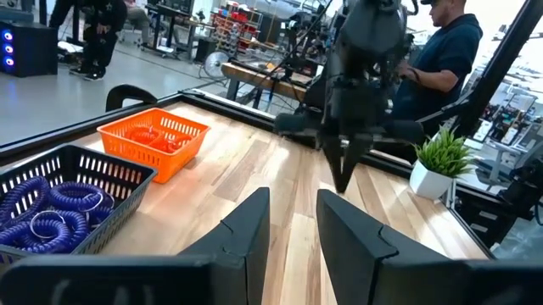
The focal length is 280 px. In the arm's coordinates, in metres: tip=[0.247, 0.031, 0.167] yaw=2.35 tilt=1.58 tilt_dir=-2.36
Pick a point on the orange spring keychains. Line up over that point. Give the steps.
Orange spring keychains: at (154, 138)
Spot straight below the gripper: below the image
Offset right in the image ≈ -0.183 m
Offset up in the image ≈ 0.357 m
Image right, in the arm's axes = (cos(yaw), sin(yaw)) = (cos(2.35), sin(2.35)) = (-0.703, 0.711)
Image up, in the arm's axes = (-sin(yaw), cos(yaw)) = (-0.711, -0.703)
Move = offset right · image right + offset up · image up = -0.183 · (-0.703, 0.711) + 0.357 · (-0.711, -0.703) = (-0.125, -0.381) m
Target = tip + move = (0.247, 0.031) + (-0.125, -0.381) = (0.122, -0.350) m
Length of the move = √((-0.125)² + (-0.381)²) = 0.401 m
Lined up to begin with (within 0.02 m)? 0.401 ≥ 0.02, so no
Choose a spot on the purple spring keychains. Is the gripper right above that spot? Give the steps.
Purple spring keychains: at (41, 210)
Spot straight below the gripper: below the image
Offset right in the image ≈ -0.204 m
Offset up in the image ≈ 0.138 m
Image right, in the arm's axes = (cos(yaw), sin(yaw)) = (cos(2.35), sin(2.35)) = (-0.703, 0.711)
Image up, in the arm's axes = (-sin(yaw), cos(yaw)) = (-0.711, -0.703)
Move = offset right · image right + offset up · image up = -0.204 · (-0.703, 0.711) + 0.138 · (-0.711, -0.703) = (0.045, -0.242) m
Target = tip + move = (0.247, 0.031) + (0.045, -0.242) = (0.292, -0.211) m
Length of the move = √(0.045² + (-0.242)²) = 0.246 m
Lined up (within 0.02 m)? 0.246 ≥ 0.02, so no
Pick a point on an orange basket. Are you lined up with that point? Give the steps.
Orange basket: at (183, 157)
Spot straight below the gripper: below the image
Offset right in the image ≈ -0.118 m
Offset up in the image ≈ 0.305 m
Image right, in the arm's axes = (cos(yaw), sin(yaw)) = (cos(2.35), sin(2.35)) = (-0.703, 0.711)
Image up, in the arm's axes = (-sin(yaw), cos(yaw)) = (-0.711, -0.703)
Move = offset right · image right + offset up · image up = -0.118 · (-0.703, 0.711) + 0.305 · (-0.711, -0.703) = (-0.134, -0.298) m
Target = tip + move = (0.247, 0.031) + (-0.134, -0.298) = (0.113, -0.267) m
Length of the move = √((-0.134)² + (-0.298)²) = 0.327 m
Lined up (within 0.02 m)? 0.327 ≥ 0.02, so no
